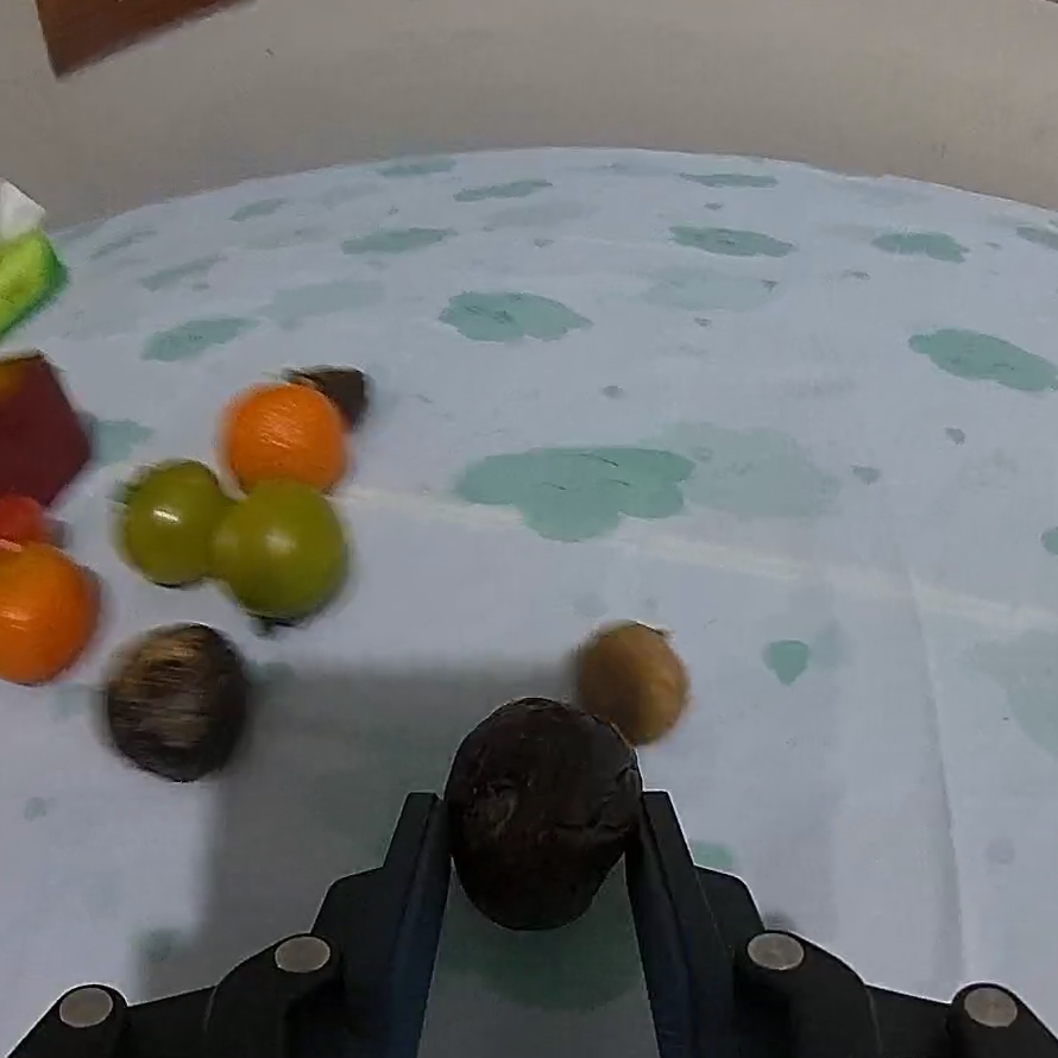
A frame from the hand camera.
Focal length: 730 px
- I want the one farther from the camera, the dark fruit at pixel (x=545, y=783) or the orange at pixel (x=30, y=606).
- The orange
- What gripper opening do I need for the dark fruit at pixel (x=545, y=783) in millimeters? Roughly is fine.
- 31 mm
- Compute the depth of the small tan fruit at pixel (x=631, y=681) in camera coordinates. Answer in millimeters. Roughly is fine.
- 148 mm
